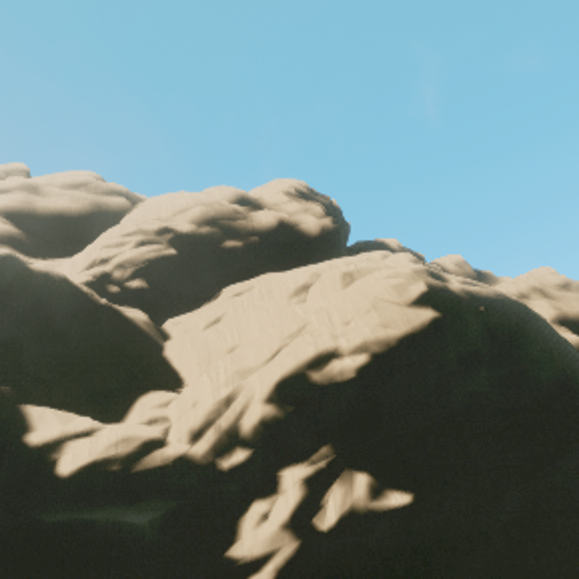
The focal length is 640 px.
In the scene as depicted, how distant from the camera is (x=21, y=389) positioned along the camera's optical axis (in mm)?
50216

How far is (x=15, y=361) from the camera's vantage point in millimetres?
54381

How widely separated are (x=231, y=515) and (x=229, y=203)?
43.7 m

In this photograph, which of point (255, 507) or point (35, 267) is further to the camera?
point (35, 267)

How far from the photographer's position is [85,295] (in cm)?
5813

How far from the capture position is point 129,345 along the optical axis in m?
56.2

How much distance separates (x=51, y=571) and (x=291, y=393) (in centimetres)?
1571

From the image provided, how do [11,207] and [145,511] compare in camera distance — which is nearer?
[145,511]

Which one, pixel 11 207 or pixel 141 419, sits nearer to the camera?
pixel 141 419

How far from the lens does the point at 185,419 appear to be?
45.6 metres

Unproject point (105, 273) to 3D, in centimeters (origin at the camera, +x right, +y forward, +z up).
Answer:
(-1614, 6287, 200)

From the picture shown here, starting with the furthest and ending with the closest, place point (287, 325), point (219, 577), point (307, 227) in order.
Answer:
point (307, 227) > point (287, 325) > point (219, 577)

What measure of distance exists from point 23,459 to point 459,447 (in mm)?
27165

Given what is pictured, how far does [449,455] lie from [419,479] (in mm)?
3798

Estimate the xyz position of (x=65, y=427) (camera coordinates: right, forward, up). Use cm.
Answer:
(-1352, 4529, -823)

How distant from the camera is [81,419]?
47187 mm

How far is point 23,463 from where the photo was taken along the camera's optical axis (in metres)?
43.2

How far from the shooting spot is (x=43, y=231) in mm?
79802

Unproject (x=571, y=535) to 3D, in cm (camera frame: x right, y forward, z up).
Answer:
(1995, 4472, -1702)

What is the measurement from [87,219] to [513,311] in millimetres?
52365

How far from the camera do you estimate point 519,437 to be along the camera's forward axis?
46515 millimetres

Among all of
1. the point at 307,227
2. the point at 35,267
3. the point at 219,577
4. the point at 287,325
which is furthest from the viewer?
the point at 307,227

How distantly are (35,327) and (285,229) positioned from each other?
2828 centimetres
